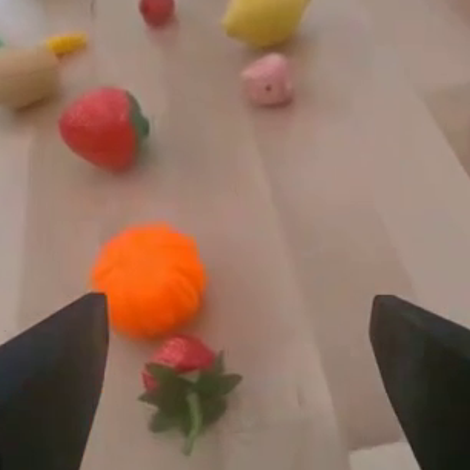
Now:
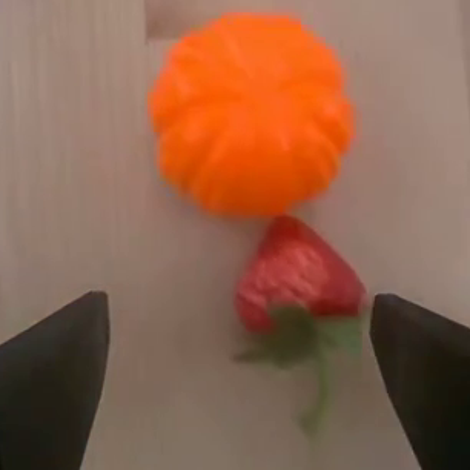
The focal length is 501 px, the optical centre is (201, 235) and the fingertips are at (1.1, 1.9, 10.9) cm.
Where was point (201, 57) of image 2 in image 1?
[114, 247]
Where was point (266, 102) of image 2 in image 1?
[146, 263]
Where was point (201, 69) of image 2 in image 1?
[114, 252]
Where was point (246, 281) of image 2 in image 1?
[145, 365]
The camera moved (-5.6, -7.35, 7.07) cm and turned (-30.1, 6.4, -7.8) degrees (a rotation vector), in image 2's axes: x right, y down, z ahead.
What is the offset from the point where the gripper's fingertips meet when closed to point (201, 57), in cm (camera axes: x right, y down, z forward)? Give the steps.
In image 1: (114, 247)
Lens distortion: small
With the camera's turn undone = (114, 247) rotated by (30.1, -6.4, 7.8) degrees = (55, -63)
Disparity in x = 55 - 201 = -146 px
Pixels from centre = 55 - 201 = -146 px
Depth = (focal length × move right - pixels from centre × move ahead) / disparity = (501 × (-5.6) - (-146) × 7.07) / (-146) = (-2805.6 - (-1032.22)) / (-146) = -1773.38 / (-146) = 12.1 cm
Right of the camera = (x - centre x) × depth / focal length = (201 - 201) × 12.1 / 501 = 0.0 cm
Down from the camera = (y - centre y) × depth / focal length = (57 - 235) × 12.1 / 501 = -4.3 cm
From the fingertips = (right, down, depth) - fingertips = (0.0, -4.3, 12.1) - (1.1, 1.9, 10.9) = (-1.1, -6.2, 1.2) cm
Between the fingers? no
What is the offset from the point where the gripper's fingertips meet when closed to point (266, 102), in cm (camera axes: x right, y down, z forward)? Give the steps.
In image 1: (146, 263)
Lens distortion: small
With the camera's turn undone = (146, 263) rotated by (30.1, -6.4, 7.8) degrees = (93, -35)
Disparity in x = 93 - 266 = -173 px
Pixels from centre = 93 - 201 = -108 px
Depth = (focal length × move right - pixels from centre × move ahead) / disparity = (501 × (-5.6) - (-108) × 7.07) / (-173) = (-2805.6 - (-763.56)) / (-173) = -2042.04 / (-173) = 11.8 cm
Right of the camera = (x - centre x) × depth / focal length = (266 - 201) × 11.8 / 501 = 1.5 cm
Down from the camera = (y - centre y) × depth / focal length = (102 - 235) × 11.8 / 501 = -3.1 cm
From the fingertips = (right, down, depth) - fingertips = (1.5, -3.1, 11.8) - (1.1, 1.9, 10.9) = (0.4, -5.0, 0.9) cm
Between the fingers? no
